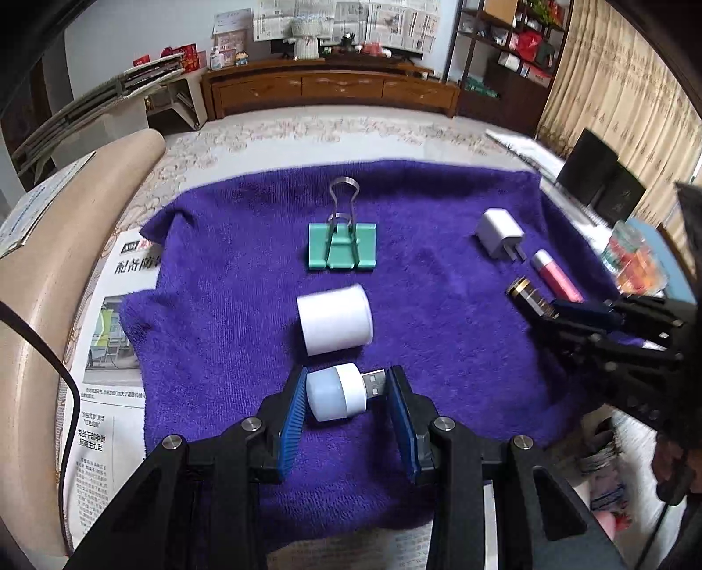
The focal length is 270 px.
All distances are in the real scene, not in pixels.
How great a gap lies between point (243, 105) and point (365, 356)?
1.978 metres

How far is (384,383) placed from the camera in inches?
4.52

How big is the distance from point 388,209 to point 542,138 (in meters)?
2.908

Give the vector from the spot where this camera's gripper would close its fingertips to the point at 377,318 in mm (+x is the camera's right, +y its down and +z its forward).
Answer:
(17, -27, 18)

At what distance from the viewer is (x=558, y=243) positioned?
19.7cm

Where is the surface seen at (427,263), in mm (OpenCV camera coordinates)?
(53, -28, 173)

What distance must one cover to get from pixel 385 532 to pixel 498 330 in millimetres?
131

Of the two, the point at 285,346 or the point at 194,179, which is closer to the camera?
the point at 285,346

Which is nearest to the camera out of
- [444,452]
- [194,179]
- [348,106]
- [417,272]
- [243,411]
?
[444,452]

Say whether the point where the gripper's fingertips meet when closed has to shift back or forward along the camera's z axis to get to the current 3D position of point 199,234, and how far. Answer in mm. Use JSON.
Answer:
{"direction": "forward", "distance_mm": 20}

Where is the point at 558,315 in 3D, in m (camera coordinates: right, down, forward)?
(0.150, 0.007, 0.148)

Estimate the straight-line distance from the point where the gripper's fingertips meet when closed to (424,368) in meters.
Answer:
0.041

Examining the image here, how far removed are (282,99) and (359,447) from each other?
1.980 meters

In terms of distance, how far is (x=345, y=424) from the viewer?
117 mm

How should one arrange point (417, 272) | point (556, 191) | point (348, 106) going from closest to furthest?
point (417, 272), point (556, 191), point (348, 106)

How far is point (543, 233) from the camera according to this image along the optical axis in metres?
0.206

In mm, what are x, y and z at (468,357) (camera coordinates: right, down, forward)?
(68, 29, 139)

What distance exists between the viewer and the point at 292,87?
133.4 cm

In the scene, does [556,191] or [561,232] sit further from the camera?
[556,191]

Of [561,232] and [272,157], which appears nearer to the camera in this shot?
[561,232]

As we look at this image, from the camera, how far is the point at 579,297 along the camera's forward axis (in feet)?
0.513

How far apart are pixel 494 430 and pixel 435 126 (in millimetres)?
440

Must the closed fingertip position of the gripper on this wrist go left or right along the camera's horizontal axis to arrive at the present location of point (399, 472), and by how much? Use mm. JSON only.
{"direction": "right", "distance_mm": 24}

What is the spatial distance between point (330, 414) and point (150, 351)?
0.084 meters

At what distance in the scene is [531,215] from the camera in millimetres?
211

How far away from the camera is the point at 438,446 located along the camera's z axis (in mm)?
68

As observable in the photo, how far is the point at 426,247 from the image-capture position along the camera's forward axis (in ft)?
0.597
